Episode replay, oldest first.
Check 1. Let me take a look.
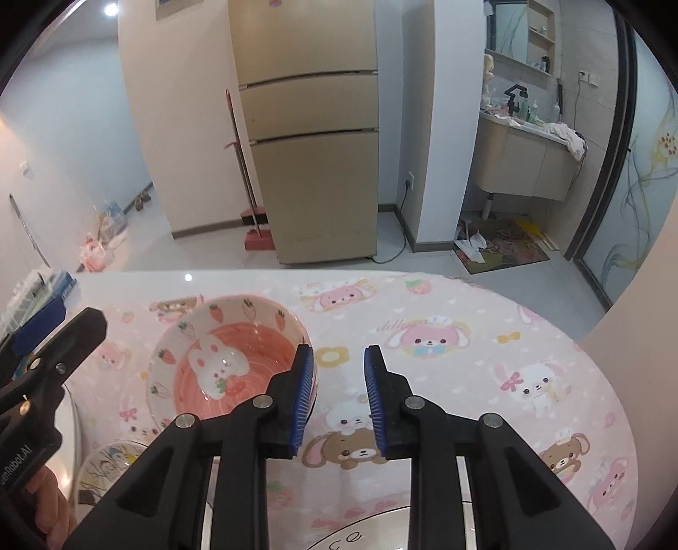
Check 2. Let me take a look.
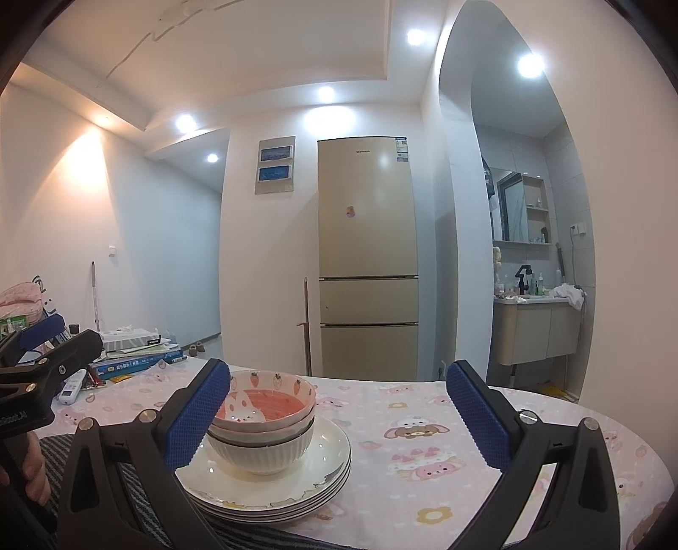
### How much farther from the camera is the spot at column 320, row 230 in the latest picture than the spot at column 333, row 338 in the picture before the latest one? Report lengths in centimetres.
109.9cm

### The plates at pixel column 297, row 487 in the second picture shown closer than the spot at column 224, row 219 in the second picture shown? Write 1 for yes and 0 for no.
1

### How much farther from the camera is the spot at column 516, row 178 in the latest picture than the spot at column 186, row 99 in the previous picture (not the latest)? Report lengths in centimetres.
67.7cm

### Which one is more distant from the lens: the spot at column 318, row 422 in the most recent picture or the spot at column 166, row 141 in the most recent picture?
the spot at column 166, row 141 in the most recent picture

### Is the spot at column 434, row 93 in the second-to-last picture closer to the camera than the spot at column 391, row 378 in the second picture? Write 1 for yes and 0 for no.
1

